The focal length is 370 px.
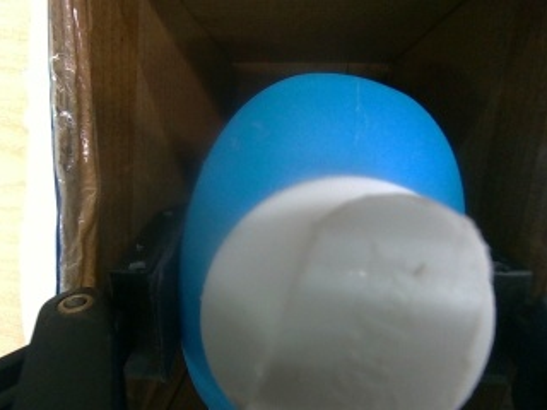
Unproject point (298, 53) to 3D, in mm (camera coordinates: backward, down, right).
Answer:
(-199, -81, 13)

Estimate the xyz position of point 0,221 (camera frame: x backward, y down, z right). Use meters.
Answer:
(-0.266, 0.012, -0.201)

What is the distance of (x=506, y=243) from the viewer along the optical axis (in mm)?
73

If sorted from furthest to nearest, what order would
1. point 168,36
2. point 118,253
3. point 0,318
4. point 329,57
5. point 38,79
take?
1. point 0,318
2. point 38,79
3. point 329,57
4. point 168,36
5. point 118,253

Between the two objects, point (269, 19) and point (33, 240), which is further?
point (33, 240)

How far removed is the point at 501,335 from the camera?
2.72 inches

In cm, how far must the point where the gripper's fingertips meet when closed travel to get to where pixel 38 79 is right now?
21.9

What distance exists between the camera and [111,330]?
0.198ft

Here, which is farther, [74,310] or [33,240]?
[33,240]

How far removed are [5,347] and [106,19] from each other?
304 millimetres

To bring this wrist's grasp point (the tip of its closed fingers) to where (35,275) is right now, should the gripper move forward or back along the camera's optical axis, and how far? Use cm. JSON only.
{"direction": "forward", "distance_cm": 14.3}

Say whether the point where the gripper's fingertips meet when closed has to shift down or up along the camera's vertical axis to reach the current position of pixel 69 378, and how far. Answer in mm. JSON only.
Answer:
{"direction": "down", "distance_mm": 17}

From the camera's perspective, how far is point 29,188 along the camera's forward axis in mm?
247

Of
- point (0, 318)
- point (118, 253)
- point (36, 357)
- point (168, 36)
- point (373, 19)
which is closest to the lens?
point (36, 357)

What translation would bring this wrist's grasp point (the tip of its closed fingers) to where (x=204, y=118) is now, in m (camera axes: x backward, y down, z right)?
(-0.049, -0.046, -0.037)

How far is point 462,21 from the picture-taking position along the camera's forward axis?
4.76 inches

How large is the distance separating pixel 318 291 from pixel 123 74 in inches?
2.73

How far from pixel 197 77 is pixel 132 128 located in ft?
0.204

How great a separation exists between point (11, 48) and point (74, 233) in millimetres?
248

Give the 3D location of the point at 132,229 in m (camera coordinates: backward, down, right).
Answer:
(-0.086, 0.006, -0.033)

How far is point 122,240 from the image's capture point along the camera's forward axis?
82 mm

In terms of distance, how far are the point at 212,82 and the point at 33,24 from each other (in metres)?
0.153

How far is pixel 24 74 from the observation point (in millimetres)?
249

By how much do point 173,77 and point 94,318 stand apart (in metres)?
0.085

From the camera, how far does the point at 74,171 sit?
0.073 meters

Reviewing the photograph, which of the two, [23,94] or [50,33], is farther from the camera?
[23,94]

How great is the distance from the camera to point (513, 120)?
86mm
